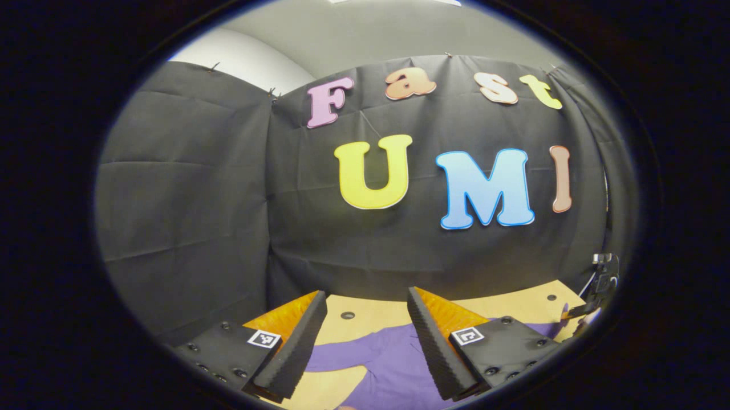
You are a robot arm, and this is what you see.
Prompt: Judge whether the surface at (210, 194) lies more than 150 cm away from the camera. Reply YES or NO.
Response: NO.

Prompt: What's the camera depth reading for the surface at (213, 234)? Use cm.
Response: 64 cm.

Prompt: Can you tell if the surface at (477, 162) is closer to the camera than the surface at (311, 124)? Reply YES or NO.
Response: YES.

Prompt: From this vantage point, how far off is the surface at (283, 124)? Use cm.
Response: 97 cm.

Prompt: How much distance separates the camera from the surface at (278, 260)? Use cm.
Response: 93 cm.

Prompt: Compute the depth of the surface at (246, 91) in camera coordinates. Use cm.
Response: 79 cm.

